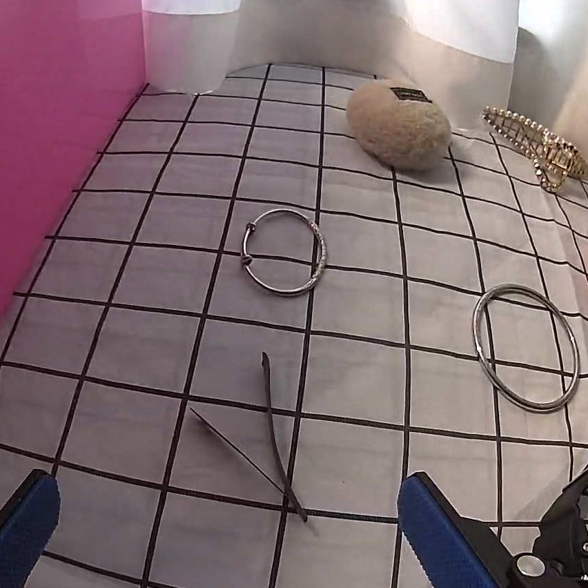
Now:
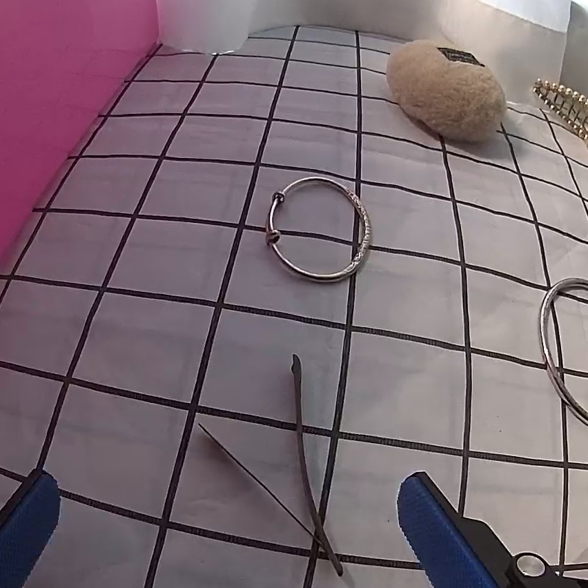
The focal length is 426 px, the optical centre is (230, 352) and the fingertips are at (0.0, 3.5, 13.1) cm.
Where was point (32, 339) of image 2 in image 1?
[50, 346]
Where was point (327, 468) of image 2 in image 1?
[292, 440]
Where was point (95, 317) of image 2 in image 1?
[103, 327]
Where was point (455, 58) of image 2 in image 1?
[405, 96]
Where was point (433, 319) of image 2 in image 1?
[377, 322]
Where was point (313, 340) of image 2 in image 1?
[280, 342]
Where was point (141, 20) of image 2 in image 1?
[131, 63]
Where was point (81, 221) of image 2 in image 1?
[86, 248]
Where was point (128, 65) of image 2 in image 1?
[120, 105]
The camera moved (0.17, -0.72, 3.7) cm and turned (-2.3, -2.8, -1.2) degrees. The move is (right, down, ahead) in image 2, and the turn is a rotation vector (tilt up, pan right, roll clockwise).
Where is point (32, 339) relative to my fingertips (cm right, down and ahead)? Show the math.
In image 1: (50, 346)
Lens distortion: significant, but it mostly cancels in the depth
Corrected for the turn = (50, 346) rotated by (2.3, 2.8, 1.2) degrees = (74, 326)
Disparity in x = 74 - 32 = 42 px
Pixels from centre = 74 - 230 = -156 px
Depth = (focal length * move right - pixels from centre * move ahead) / disparity = (426 * 0.17 - (-156) * 3.7) / 42 = (72.42 - (-577.2)) / 42 = 649.62 / 42 = 15.5 cm
Right of the camera ≈ -7.8 cm
Down from the camera ≈ -0.5 cm
From the fingertips = (right, down, depth) - fingertips = (-7.8, -0.5, 15.5) - (0.0, 3.5, 13.1) = (-7.8, -4.0, 2.4) cm
Between the fingers? no
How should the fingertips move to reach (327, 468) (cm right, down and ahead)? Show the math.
In image 1: (292, 440)
Lens distortion: small
Corrected for the turn = (292, 440) rotated by (2.3, 2.8, 1.2) degrees = (311, 424)
Disparity in y = 424 - 468 = -44 px
Pixels from centre = 424 - 352 = 72 px
Depth = (focal length * move down - pixels from centre * move ahead) / disparity = (426 * (-0.72) - 72 * 3.7) / (-44) = (-306.72 - 266.4) / (-44) = -573.12 / (-44) = 13.0 cm
Right of the camera ≈ 3.1 cm
Down from the camera ≈ 3.7 cm
From the fingertips = (right, down, depth) - fingertips = (3.1, 3.7, 13.0) - (0.0, 3.5, 13.1) = (3.1, 0.2, -0.1) cm
Between the fingers? maybe
